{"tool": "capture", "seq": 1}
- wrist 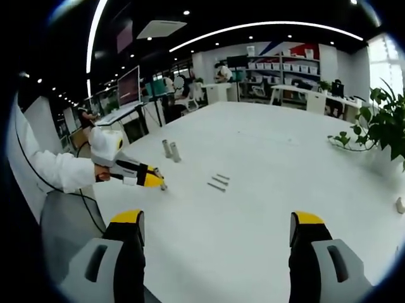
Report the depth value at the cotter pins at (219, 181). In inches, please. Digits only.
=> 13.3
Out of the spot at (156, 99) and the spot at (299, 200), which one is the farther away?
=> spot at (156, 99)
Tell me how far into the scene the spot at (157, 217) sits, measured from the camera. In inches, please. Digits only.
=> 10.2
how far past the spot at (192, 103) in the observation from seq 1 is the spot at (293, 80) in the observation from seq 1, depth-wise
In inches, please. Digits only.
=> 47.5
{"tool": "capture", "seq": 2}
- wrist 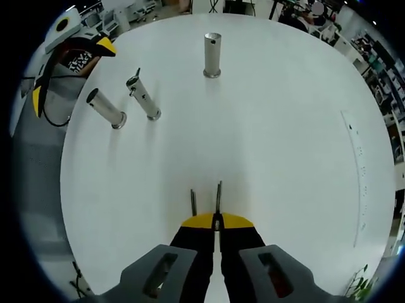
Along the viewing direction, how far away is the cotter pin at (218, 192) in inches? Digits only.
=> 5.3
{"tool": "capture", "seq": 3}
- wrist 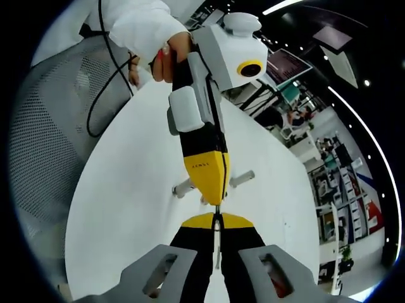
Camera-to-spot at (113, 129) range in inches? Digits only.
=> 8.3
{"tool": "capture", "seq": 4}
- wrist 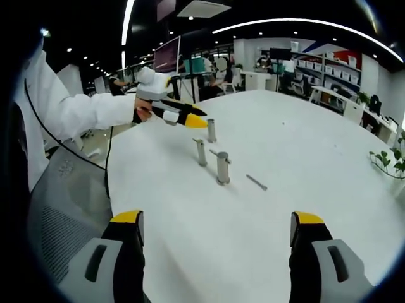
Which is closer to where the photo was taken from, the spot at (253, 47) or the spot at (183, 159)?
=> spot at (183, 159)
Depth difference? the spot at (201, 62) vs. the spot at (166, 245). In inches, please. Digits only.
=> 58.5
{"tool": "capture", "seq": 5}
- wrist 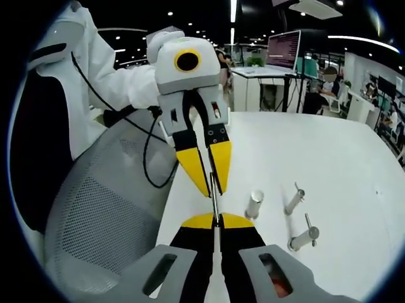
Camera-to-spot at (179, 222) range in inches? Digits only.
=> 8.4
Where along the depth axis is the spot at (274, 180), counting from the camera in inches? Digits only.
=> 10.4
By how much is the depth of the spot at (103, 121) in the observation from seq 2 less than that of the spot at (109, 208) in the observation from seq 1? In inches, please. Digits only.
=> 4.7
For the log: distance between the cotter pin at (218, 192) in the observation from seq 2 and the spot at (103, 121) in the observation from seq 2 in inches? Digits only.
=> 8.0
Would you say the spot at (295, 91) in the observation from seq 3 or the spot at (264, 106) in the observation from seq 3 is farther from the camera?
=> spot at (264, 106) in the observation from seq 3
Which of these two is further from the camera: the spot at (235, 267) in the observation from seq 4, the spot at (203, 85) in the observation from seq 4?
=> spot at (203, 85) in the observation from seq 4
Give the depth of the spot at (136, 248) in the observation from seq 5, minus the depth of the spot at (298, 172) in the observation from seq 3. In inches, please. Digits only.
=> -21.8
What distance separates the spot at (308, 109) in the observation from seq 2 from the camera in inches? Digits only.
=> 6.5
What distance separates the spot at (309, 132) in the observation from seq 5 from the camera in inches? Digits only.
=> 15.3
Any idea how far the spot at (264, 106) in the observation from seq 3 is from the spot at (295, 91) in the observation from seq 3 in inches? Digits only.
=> 27.3
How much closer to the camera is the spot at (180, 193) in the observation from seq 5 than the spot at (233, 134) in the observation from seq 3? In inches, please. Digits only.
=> 7.0
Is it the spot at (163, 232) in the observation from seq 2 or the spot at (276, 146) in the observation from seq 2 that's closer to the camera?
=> spot at (163, 232) in the observation from seq 2
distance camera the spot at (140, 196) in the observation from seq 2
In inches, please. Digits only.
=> 5.2
